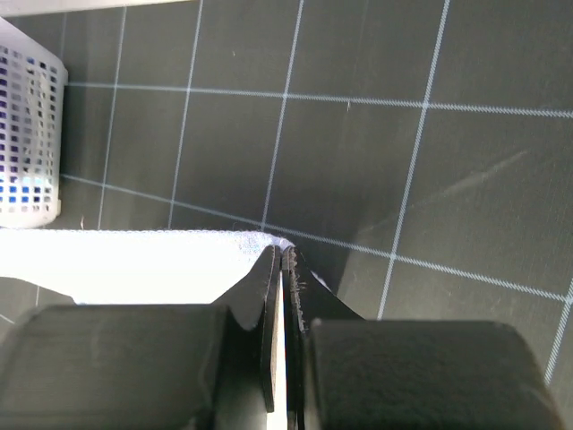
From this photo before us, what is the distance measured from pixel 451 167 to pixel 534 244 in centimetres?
6.8

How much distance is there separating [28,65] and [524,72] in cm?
43.8

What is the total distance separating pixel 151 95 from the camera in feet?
1.148

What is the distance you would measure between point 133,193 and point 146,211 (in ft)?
0.085

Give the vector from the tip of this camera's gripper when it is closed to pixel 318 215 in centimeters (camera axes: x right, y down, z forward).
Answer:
(2.7, -1.7, 12.5)

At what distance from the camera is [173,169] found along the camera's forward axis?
0.339 meters

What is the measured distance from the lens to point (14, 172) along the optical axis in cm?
35.4

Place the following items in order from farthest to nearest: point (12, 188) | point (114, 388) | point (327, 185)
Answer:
point (12, 188) > point (327, 185) > point (114, 388)

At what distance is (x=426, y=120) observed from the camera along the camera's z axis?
0.238m

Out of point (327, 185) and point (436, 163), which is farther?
point (327, 185)

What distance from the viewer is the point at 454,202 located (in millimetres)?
231

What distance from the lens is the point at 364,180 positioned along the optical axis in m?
0.257

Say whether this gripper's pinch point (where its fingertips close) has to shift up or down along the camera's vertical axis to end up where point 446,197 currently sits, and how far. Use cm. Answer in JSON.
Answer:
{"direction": "up", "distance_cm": 2.9}

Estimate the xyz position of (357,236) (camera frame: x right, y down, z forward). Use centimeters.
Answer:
(5.2, 1.6, 26.1)

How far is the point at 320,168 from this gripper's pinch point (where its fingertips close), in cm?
13.7

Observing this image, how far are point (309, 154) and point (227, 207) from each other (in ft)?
0.290

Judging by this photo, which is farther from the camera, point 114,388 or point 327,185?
point 327,185

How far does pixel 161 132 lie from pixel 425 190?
252 millimetres

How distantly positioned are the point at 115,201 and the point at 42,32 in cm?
24.7

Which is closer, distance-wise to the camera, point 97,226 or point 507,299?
point 507,299

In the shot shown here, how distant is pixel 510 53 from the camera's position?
0.705 ft

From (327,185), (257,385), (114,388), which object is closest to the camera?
(114,388)

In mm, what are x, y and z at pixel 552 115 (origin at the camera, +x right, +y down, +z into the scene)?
(158, -59, 206)

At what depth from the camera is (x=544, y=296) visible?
0.210 meters

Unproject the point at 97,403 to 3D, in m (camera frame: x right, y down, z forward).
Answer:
(-0.016, 0.016, 0.028)

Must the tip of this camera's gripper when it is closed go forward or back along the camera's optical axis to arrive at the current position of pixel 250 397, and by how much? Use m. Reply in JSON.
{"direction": "back", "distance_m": 0.092}

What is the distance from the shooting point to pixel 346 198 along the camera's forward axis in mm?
264
